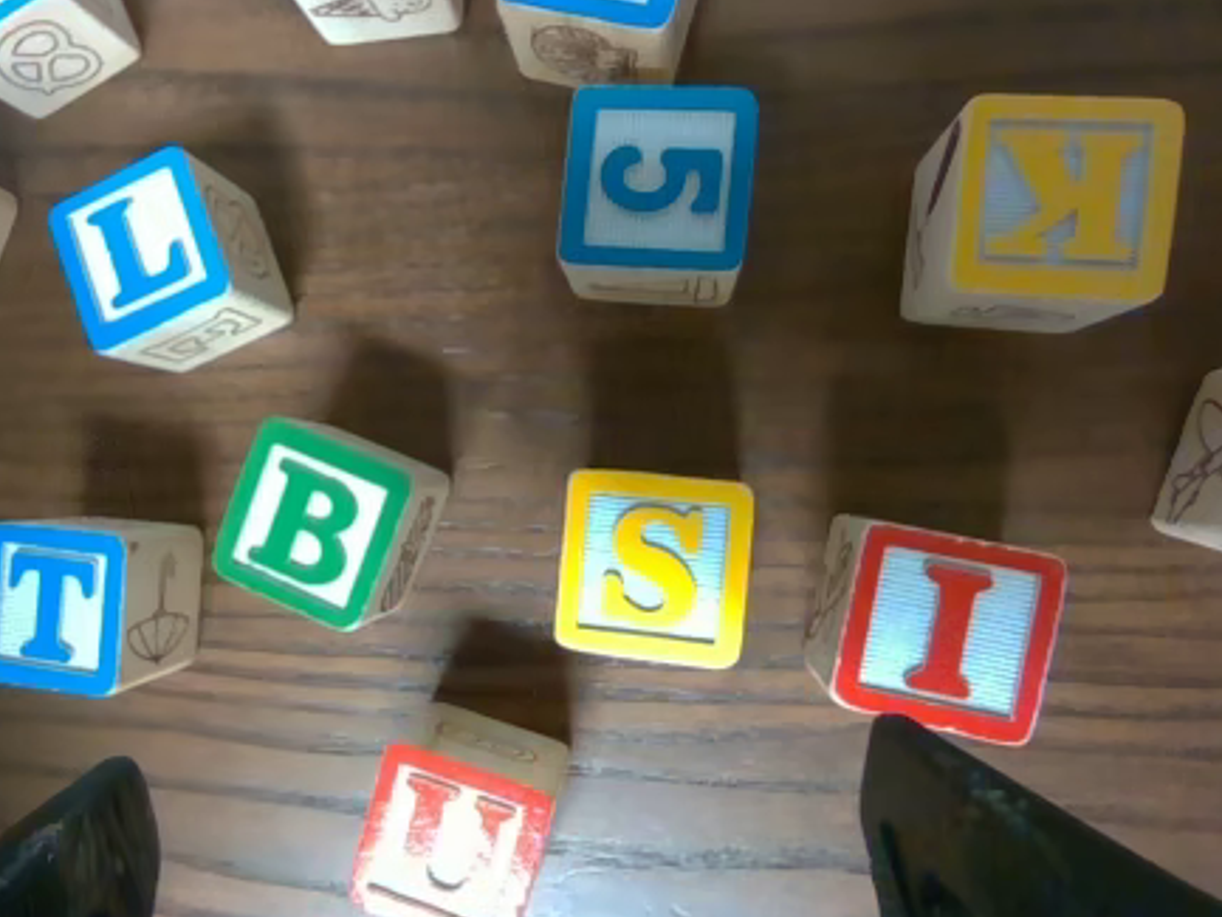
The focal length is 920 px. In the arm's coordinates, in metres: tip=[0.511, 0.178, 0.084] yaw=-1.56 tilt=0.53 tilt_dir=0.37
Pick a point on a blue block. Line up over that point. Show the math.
Blue block: pixel (52, 565)
Spot straight below the gripper: (568, 685)
Offset right in the picture: about -0.093 m
Offset up in the picture: about 0.023 m
Picture right, in the arm's axes = (cos(yaw), sin(yaw)) = (cos(-1.56), sin(-1.56)) = (0.011, -1.000)
Picture up, in the arm's axes = (-sin(yaw), cos(yaw)) = (1.000, 0.011)
Move = offset right * picture right + offset up * picture up = -0.093 * (0.011, -1.000) + 0.023 * (1.000, 0.011) = (0.022, 0.093) m
Target = tip + move = (0.511, 0.178) + (0.022, 0.093) = (0.533, 0.271) m
Length of the move = sqrt(0.022^2 + 0.093^2) = 0.096 m
Lined up before moving (within 0.02 m)? 0.096 >= 0.02, so no
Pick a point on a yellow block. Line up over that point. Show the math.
Yellow block: pixel (653, 574)
Spot straight below the gripper: (568, 685)
Offset right in the picture: about 0.016 m
Offset up in the picture: about 0.024 m
Picture right, in the arm's axes = (cos(yaw), sin(yaw)) = (cos(-1.56), sin(-1.56)) = (0.011, -1.000)
Picture up, in the arm's axes = (-sin(yaw), cos(yaw)) = (1.000, 0.011)
Move = offset right * picture right + offset up * picture up = 0.016 * (0.011, -1.000) + 0.024 * (1.000, 0.011) = (0.024, -0.016) m
Target = tip + move = (0.511, 0.178) + (0.024, -0.016) = (0.535, 0.162) m
Length of the move = sqrt(0.024^2 + (-0.016)^2) = 0.029 m
Lined up before moving (within 0.02 m)? 0.029 >= 0.02, so no
